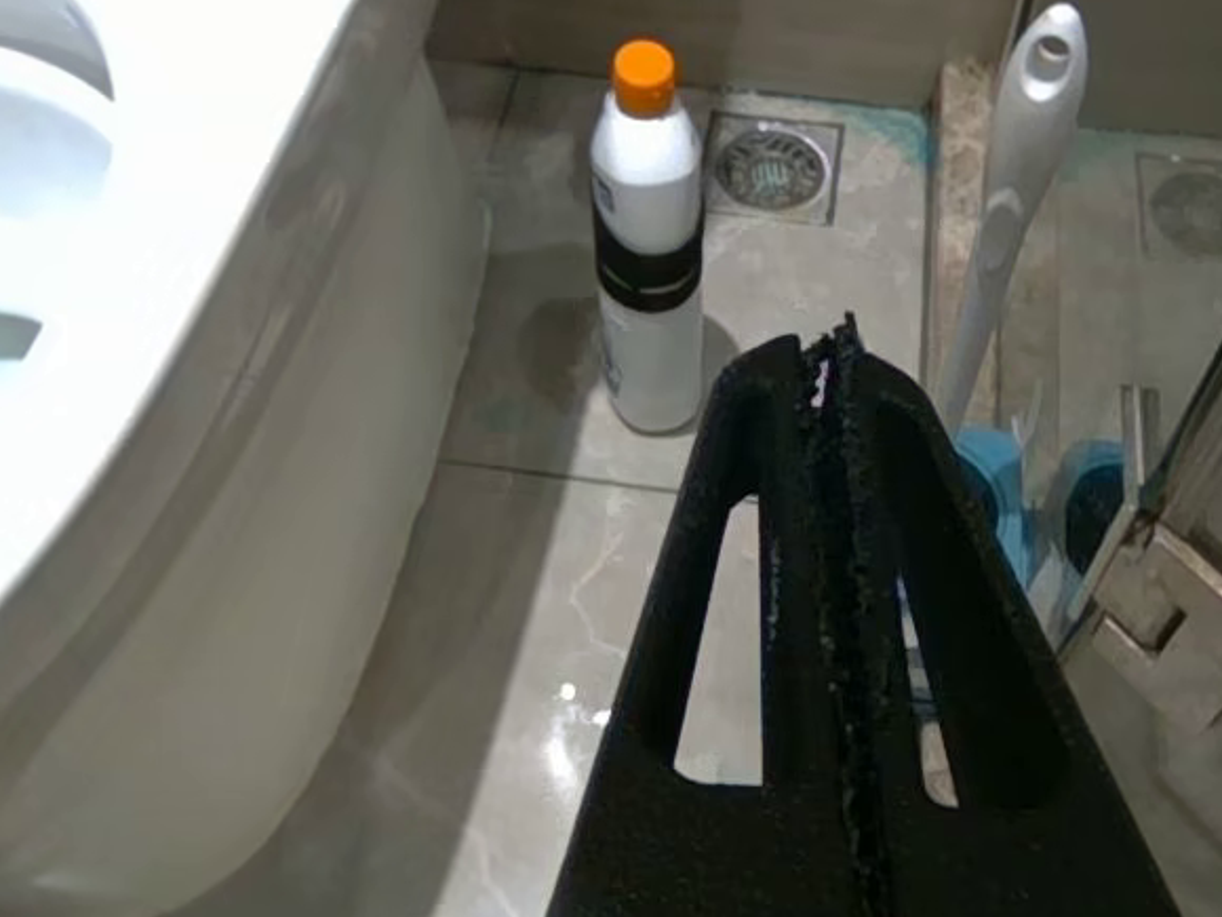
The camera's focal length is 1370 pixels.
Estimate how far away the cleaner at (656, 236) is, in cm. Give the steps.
Real span ≈ 6.2 cm
Edges: (592, 240), (703, 234)
Span in the image = √((703 − 592)² + (240 − 234)²) = 111 px
Distance = focal length × real span ÷ span in the image = 1370 × 6.2 ÷ 111 = 76.5 cm
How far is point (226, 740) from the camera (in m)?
0.683
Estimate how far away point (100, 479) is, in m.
0.406
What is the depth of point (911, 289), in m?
0.969
